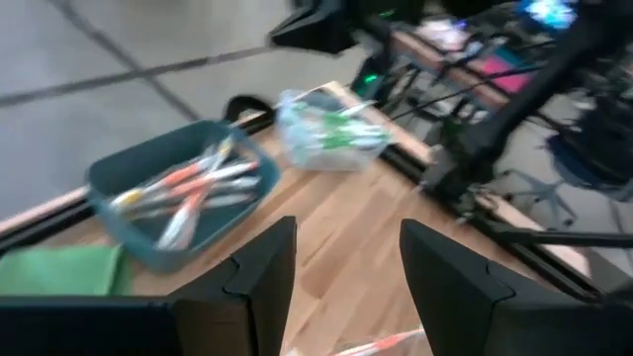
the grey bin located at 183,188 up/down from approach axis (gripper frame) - 88 millimetres down
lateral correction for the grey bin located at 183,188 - left
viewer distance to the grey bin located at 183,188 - 394 millimetres
